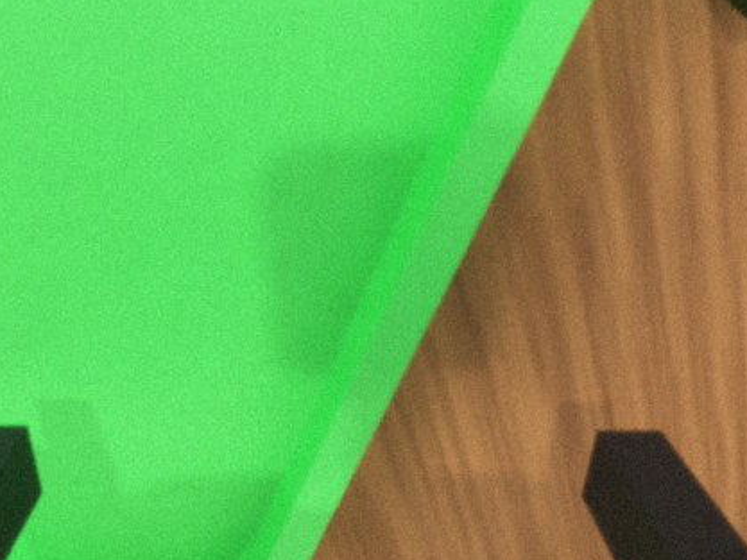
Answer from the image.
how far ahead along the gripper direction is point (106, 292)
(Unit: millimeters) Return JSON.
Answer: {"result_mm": 20}
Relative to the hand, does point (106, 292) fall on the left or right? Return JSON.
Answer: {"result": "left"}
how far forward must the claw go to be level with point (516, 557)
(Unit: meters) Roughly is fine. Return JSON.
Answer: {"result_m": 0.02}
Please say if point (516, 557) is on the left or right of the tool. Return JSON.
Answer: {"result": "right"}
